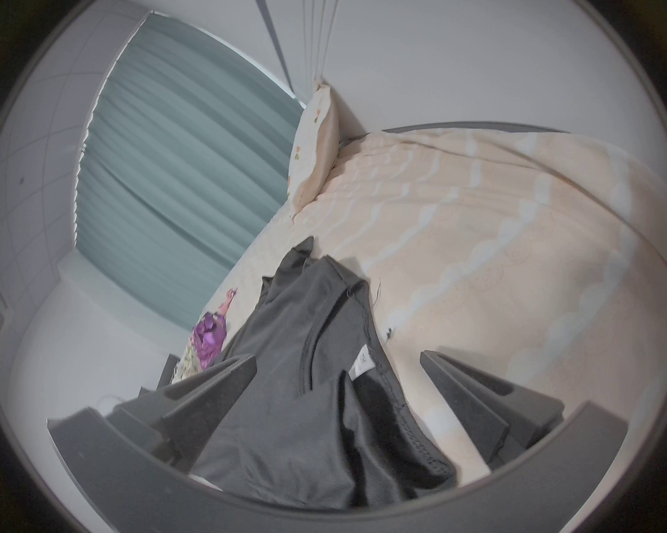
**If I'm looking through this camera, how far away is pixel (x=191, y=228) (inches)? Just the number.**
58

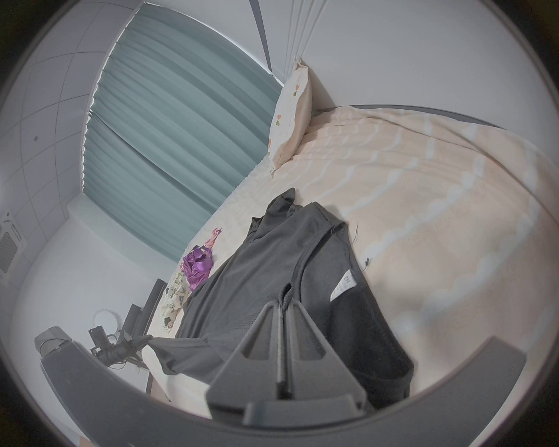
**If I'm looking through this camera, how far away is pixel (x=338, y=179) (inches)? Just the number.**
10

